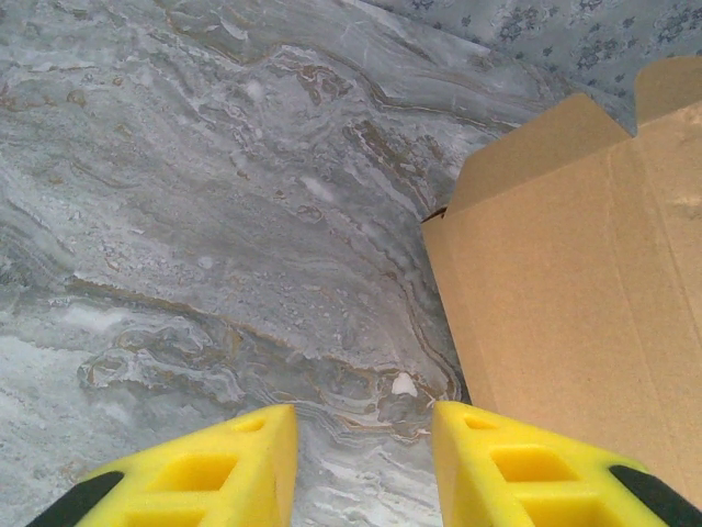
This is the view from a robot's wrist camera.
| sideways offset of the cardboard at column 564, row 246 from fingertips | 0.110 m to the right |
